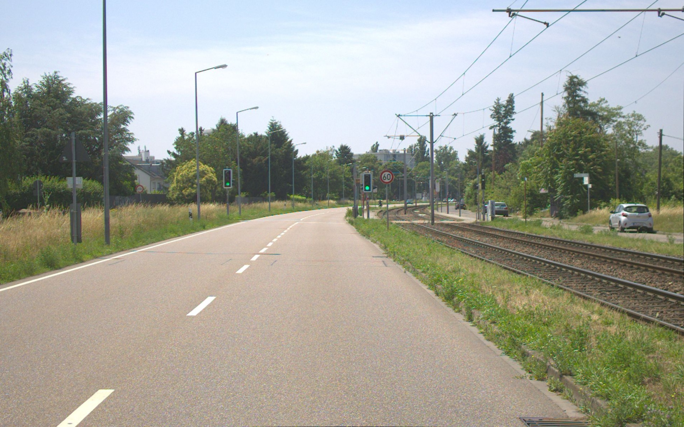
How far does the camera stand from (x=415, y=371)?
11.0 m

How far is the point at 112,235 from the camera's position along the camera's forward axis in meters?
38.4

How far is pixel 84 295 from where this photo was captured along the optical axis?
19.3 meters

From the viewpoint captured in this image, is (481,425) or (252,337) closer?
(481,425)

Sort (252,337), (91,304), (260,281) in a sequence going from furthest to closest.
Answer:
(260,281)
(91,304)
(252,337)

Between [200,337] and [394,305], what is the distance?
4.96m

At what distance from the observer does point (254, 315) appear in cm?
1608

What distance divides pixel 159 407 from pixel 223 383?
1233 millimetres

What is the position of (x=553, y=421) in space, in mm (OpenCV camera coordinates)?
(1490, 1470, 8501)

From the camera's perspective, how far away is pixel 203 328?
14357mm

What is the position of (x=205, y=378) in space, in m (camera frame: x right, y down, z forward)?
(-1.14, 1.43, 10.36)

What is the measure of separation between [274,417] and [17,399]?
2.12 metres

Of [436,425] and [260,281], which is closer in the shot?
[436,425]

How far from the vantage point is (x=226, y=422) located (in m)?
8.38

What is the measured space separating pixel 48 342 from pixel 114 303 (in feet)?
15.3

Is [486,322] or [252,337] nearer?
[252,337]

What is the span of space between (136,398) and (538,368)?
3608mm

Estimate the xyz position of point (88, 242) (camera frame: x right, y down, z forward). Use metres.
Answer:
(-6.41, 0.85, 31.14)

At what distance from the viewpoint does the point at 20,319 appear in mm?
15436

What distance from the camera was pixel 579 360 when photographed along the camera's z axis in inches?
392

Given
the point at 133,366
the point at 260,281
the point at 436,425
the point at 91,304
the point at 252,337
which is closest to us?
the point at 436,425

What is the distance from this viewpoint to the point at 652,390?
8940mm

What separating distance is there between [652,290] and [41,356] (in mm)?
14632
